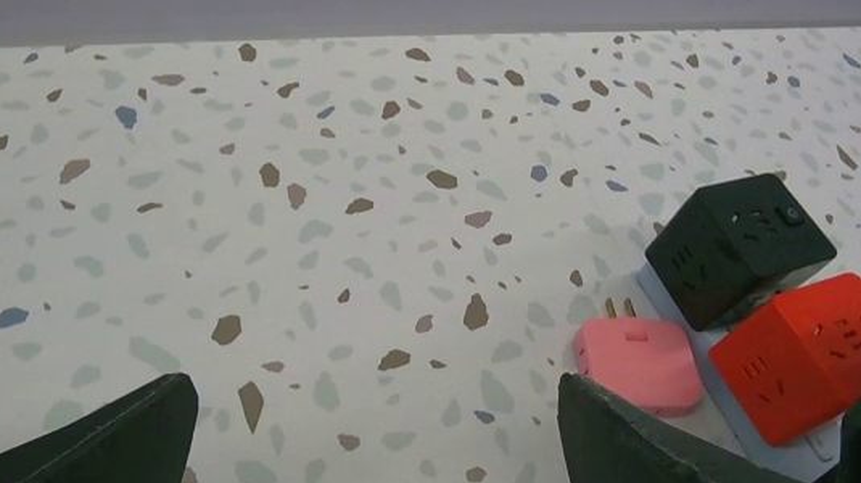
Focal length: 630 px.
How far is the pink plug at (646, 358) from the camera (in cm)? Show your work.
Physical size ≈ 7.4 cm
Opposite edges: (585, 322), (703, 392)
Size in the image = √((703 - 585)² + (392 - 322)²) = 137 px
Distance from the camera = focal length × physical size / size in the image = 630 × 7.4 / 137 = 34.0 cm
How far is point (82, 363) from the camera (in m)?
0.31
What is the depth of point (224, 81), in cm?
43.7
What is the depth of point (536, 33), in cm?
52.8
